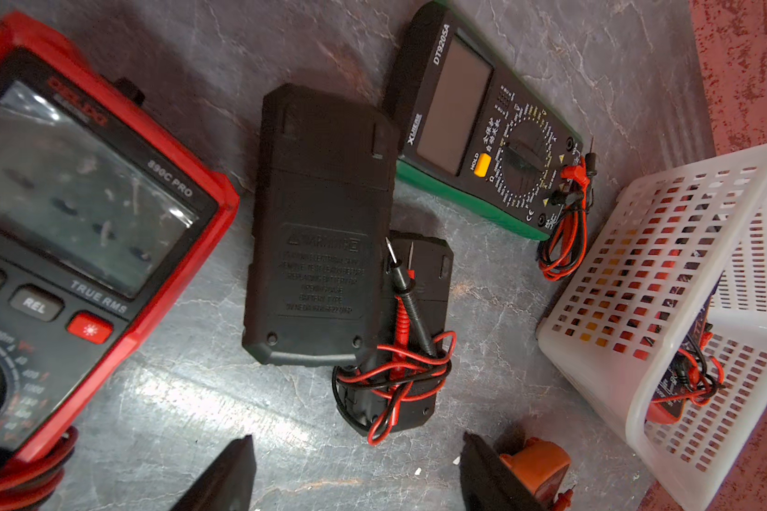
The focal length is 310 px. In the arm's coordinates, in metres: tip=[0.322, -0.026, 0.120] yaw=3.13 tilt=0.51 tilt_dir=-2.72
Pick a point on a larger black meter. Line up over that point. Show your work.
Larger black meter: pixel (324, 217)
Where the gripper would land: (301, 362)
Offset right in the picture ≈ 0.016 m
Offset up in the picture ≈ 0.060 m
Picture right, in the arm's axes = (cos(yaw), sin(yaw)) = (cos(3.13), sin(3.13)) = (-1.000, 0.012)
Picture up, in the arm's axes = (-sin(yaw), cos(yaw)) = (-0.012, -1.000)
Move = offset right × picture right + offset up × picture up = 0.016 × (-1.000, 0.012) + 0.060 × (-0.012, -1.000) = (-0.017, -0.060) m
Goal = tip + move = (0.322, -0.026) + (-0.017, -0.060) = (0.305, -0.086) m
Distance to move = √((-0.017)² + (-0.060)²) = 0.062 m
Lined up before moving (within 0.02 m)? 0.062 ≥ 0.02, so no
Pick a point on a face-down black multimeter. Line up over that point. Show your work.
Face-down black multimeter: pixel (431, 288)
Where the gripper would land: (301, 362)
Offset right in the picture ≈ 0.092 m
Offset up in the picture ≈ 0.013 m
Picture right, in the arm's axes = (cos(yaw), sin(yaw)) = (cos(3.13), sin(3.13)) = (-1.000, 0.012)
Picture up, in the arm's axes = (-sin(yaw), cos(yaw)) = (-0.012, -1.000)
Move = offset right × picture right + offset up × picture up = 0.092 × (-1.000, 0.012) + 0.013 × (-0.012, -1.000) = (-0.092, -0.012) m
Goal = tip + move = (0.322, -0.026) + (-0.092, -0.012) = (0.230, -0.038) m
Distance to move = √((-0.092)² + (-0.012)²) = 0.093 m
Lined up before moving (within 0.02 m)? 0.093 ≥ 0.02, so no
